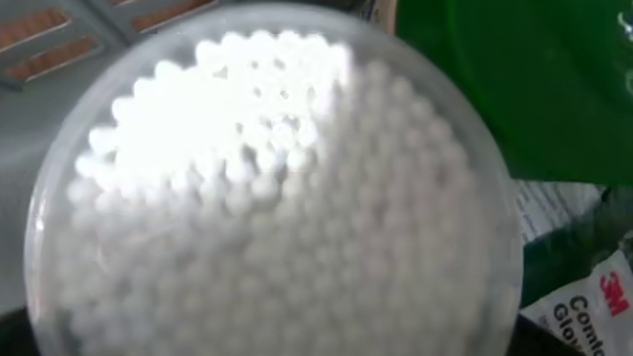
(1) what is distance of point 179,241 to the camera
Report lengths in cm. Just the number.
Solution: 6.5
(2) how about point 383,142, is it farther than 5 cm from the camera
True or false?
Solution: True.
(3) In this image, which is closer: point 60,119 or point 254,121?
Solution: point 254,121
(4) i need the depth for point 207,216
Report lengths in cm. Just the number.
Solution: 6.6
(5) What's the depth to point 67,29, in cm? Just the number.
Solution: 10.7
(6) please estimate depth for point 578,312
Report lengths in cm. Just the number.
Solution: 17.3
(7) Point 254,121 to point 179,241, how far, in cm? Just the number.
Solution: 2.1
